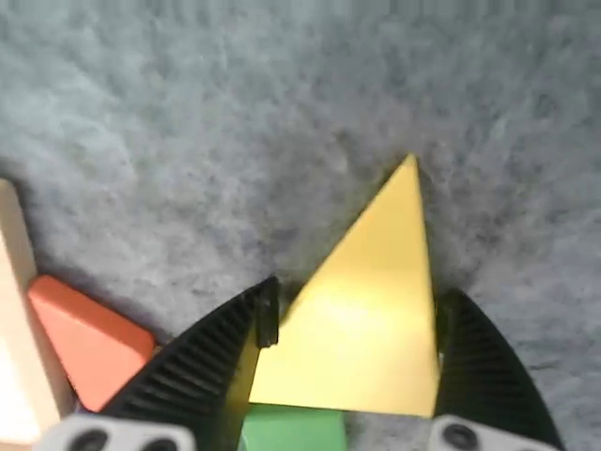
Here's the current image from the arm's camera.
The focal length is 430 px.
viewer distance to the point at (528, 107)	8.7 cm
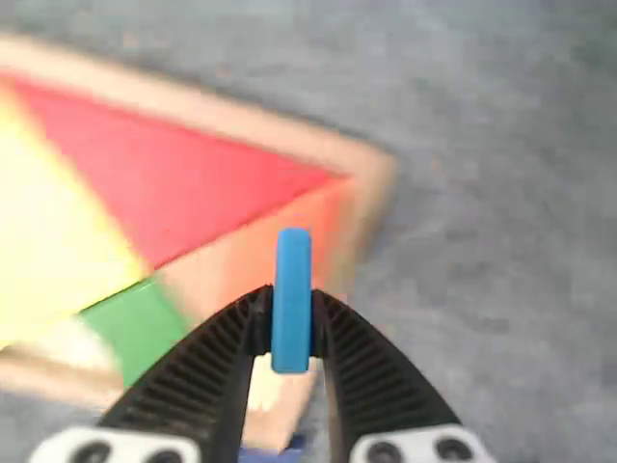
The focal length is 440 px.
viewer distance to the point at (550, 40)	12.9 cm
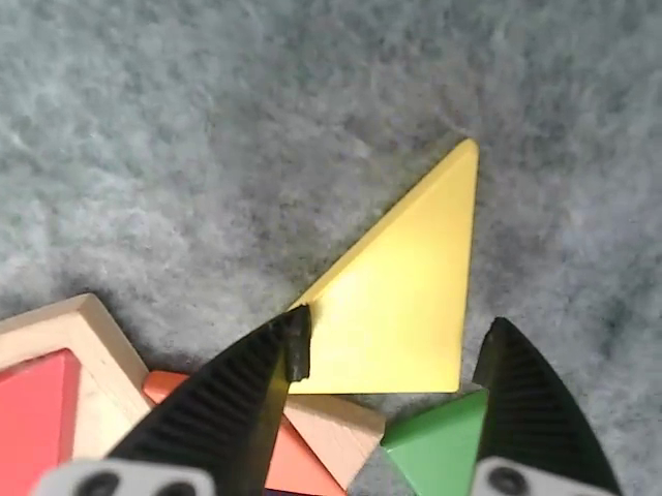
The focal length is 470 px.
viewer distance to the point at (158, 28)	9.1 cm
